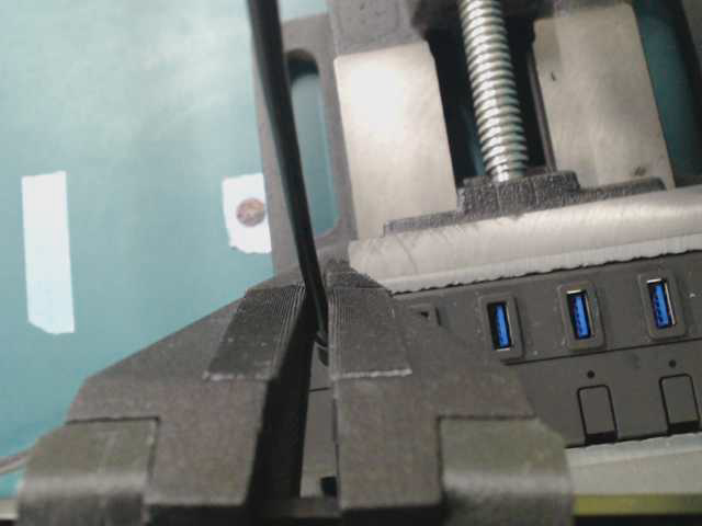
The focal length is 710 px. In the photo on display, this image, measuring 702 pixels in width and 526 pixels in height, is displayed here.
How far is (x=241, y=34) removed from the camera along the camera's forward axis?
0.275 metres

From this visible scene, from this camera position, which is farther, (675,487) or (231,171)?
(231,171)

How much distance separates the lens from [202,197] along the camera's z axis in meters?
0.266

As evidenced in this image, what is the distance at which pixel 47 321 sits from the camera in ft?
0.870

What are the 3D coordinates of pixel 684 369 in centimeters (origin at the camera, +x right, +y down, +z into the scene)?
(8.7, 2.5, 18.3)

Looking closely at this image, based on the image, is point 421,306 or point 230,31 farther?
point 230,31

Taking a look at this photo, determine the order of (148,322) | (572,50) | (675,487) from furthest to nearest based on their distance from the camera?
(148,322)
(572,50)
(675,487)

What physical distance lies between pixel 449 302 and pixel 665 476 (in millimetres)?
69

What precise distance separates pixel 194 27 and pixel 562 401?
0.644ft

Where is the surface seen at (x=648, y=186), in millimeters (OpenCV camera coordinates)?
(83, -24, 197)

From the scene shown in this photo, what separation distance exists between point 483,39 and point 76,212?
0.161 metres

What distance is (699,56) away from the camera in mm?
244

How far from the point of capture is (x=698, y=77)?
0.246 meters

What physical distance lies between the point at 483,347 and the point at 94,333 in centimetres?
14.8

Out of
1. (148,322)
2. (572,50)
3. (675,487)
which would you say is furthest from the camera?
(148,322)

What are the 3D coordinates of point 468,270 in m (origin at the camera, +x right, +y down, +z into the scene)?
(0.033, -0.001, 0.195)

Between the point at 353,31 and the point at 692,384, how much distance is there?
153mm

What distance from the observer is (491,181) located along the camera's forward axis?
0.695ft

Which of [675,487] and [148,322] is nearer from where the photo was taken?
[675,487]

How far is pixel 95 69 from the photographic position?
0.918 feet

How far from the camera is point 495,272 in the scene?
19.5 cm

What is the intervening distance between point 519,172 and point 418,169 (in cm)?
3.4

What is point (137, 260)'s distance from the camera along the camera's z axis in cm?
26.5
